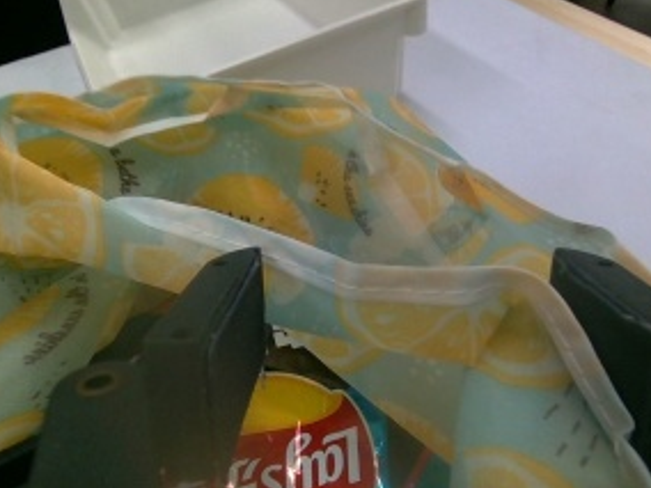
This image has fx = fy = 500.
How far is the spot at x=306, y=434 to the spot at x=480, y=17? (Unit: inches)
16.1 in
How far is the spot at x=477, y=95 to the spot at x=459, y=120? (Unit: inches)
1.3 in
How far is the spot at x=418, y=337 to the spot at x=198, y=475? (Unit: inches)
2.1 in
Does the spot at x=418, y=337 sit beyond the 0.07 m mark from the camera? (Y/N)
Y
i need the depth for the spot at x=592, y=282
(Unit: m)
0.082 m
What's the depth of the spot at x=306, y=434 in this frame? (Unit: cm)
13.7 cm
